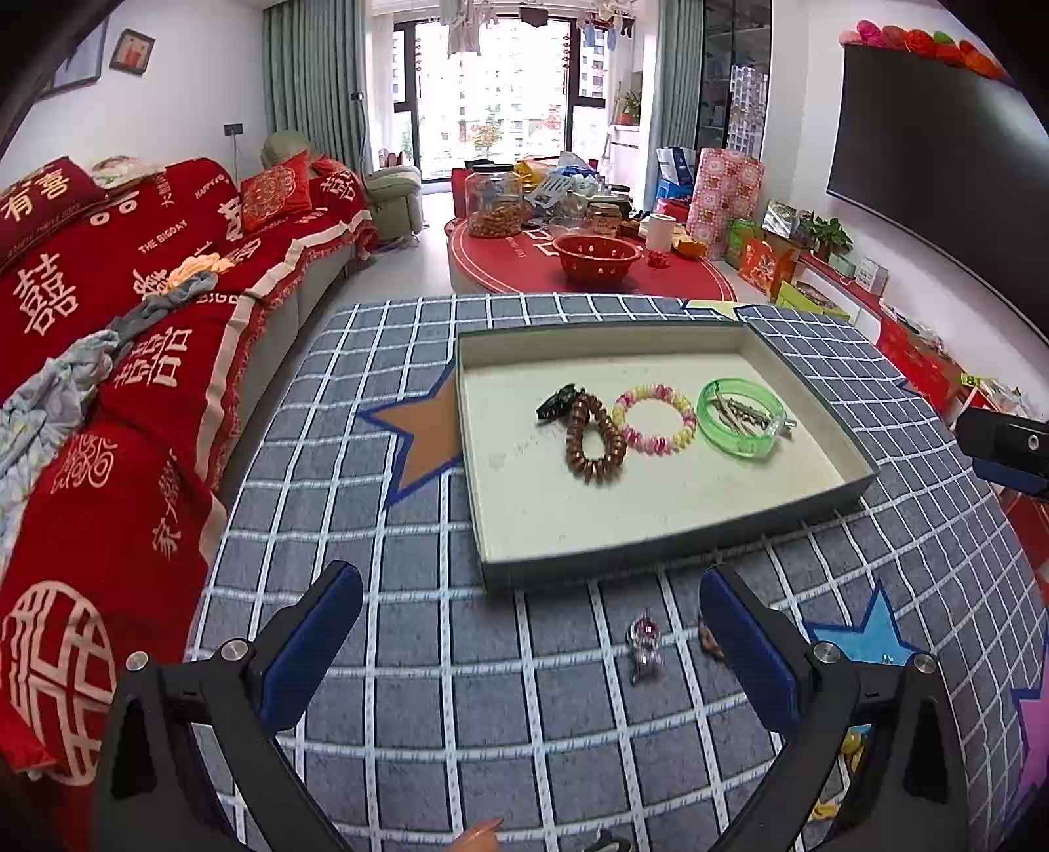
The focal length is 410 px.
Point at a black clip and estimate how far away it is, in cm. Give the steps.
Position in the image: (558, 402)
Endpoints: (539, 424), (579, 387)
Size in pixels = sqrt((579 - 539)^2 + (424 - 387)^2) = 54 px
True size: about 3.9 cm
Depth = focal length * true size / size in pixels = 410 * 3.9 / 54 = 29.6 cm
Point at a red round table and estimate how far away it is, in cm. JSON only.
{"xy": [511, 265], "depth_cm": 84.9}
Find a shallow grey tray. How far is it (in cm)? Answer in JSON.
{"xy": [669, 544], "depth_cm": 19.6}
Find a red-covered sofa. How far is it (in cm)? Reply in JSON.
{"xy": [202, 377], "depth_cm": 65.7}
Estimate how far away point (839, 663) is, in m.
0.06
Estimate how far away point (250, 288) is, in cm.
85.6
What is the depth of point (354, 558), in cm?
21.3
